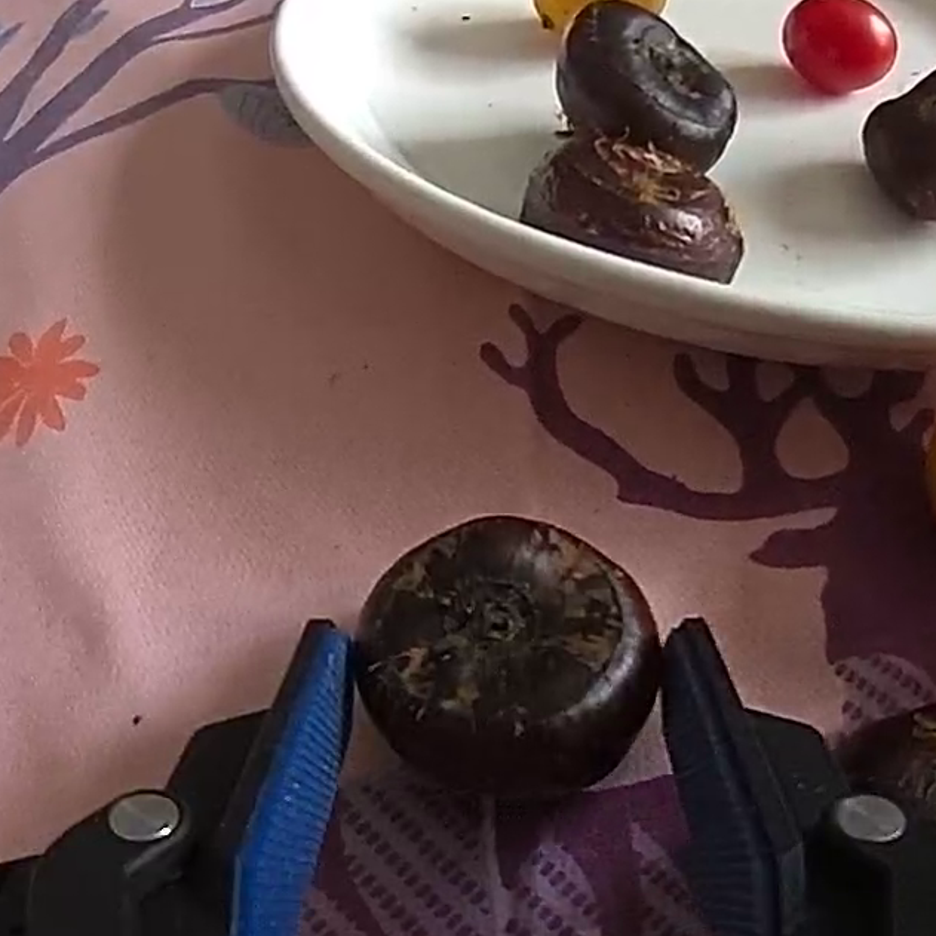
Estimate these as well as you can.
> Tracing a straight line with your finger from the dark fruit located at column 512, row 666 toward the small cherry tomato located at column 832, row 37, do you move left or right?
right
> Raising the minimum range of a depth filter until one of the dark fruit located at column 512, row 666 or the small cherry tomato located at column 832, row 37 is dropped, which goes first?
the dark fruit
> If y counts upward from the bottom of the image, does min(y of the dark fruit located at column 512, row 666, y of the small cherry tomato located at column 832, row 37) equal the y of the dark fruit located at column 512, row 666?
yes
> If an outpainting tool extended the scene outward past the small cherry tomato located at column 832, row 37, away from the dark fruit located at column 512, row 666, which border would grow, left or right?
right
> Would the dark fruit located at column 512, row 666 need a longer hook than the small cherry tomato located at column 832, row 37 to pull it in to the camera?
no
